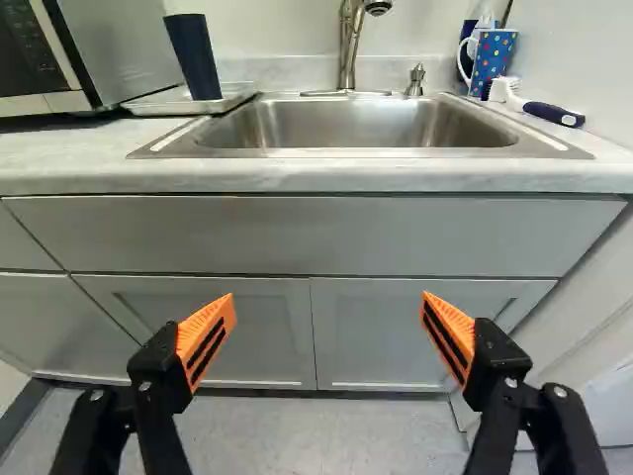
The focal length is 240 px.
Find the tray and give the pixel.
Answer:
(163, 105)

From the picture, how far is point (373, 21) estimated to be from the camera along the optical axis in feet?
2.15

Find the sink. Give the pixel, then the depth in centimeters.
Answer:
(336,152), 32.0 centimeters

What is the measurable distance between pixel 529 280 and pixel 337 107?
61.0 cm

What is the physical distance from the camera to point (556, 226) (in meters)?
0.34

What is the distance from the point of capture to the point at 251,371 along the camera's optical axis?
0.76 meters

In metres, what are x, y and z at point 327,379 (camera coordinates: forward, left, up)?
(0.791, -0.010, -0.441)

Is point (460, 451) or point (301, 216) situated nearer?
point (301, 216)

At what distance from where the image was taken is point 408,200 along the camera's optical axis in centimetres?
31.6

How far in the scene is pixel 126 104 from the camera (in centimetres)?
49.1

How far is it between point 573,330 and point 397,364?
425 millimetres

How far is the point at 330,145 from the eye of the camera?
0.72m

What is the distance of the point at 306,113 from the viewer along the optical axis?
0.67 meters

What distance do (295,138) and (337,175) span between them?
0.48 metres

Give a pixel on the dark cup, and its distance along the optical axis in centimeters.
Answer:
(194, 57), 45.2 centimeters

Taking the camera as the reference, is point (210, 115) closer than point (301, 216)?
No

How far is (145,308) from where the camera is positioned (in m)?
0.52

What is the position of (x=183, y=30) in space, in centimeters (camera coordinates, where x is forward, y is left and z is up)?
(41.9, 25.7, 39.6)

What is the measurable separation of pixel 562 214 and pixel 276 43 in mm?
823

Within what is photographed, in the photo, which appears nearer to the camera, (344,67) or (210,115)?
(210,115)
